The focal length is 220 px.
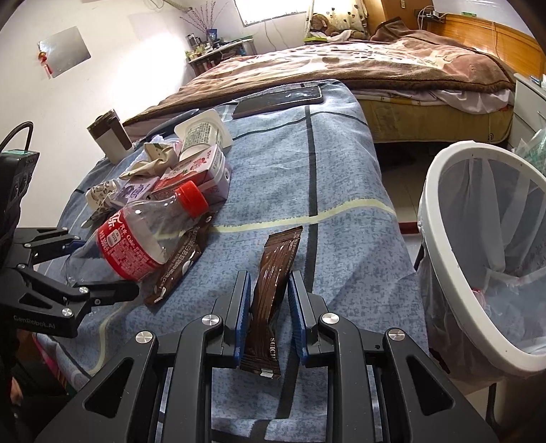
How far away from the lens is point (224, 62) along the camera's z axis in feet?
4.932

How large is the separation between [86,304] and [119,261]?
0.043 meters

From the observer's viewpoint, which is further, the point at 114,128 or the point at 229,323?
the point at 114,128

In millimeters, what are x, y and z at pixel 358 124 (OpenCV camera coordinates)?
(106, -119, 237)

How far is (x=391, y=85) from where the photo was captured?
52.5cm

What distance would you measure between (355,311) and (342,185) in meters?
0.097

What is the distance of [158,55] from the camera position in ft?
4.917

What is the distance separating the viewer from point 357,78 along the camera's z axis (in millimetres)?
554

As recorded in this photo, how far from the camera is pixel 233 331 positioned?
0.242ft

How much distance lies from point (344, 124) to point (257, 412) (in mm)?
272

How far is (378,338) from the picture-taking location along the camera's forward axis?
0.068 m

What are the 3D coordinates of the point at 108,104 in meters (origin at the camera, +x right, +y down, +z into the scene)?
(-1.213, -0.880, 1.113)

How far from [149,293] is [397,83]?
796mm

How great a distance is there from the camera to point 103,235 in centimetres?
13.0

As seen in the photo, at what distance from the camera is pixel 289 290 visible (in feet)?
0.356

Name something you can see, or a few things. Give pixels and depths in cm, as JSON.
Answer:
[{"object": "white-rimmed bin", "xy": [446, 237], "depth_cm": 11.3}, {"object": "phone", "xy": [279, 102], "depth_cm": 33.0}, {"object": "brown snack wrapper", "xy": [275, 269], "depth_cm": 11.6}, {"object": "bottle", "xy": [136, 237], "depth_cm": 13.6}]

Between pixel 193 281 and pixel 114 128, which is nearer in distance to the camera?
pixel 193 281

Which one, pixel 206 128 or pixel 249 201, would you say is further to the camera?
pixel 206 128
